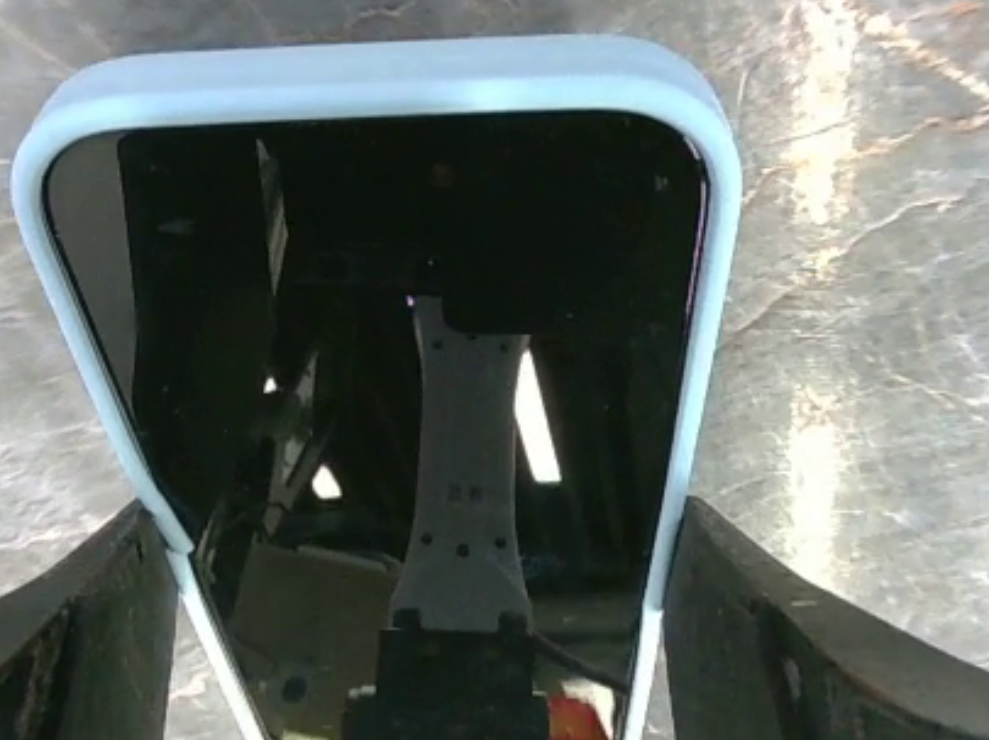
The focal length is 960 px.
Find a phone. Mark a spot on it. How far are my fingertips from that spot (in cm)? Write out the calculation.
Where the fingertips would meet: at (433, 516), depth ≈ 14.9 cm
Phone: at (384, 294), depth ≈ 11.3 cm
Forward = object depth − fingertip depth = 11.3 − 14.9 = -3.6 cm
Right of the fingertips ≈ -0.5 cm
Down from the fingertips ≈ -3.1 cm
Straight-line distance = √(forward² + right² + down²) = √((-3.6)² + (-0.5)² + (-3.1)²) = 4.8 cm
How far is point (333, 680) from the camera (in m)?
0.167
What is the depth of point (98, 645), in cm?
10.3
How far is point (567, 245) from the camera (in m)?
0.105
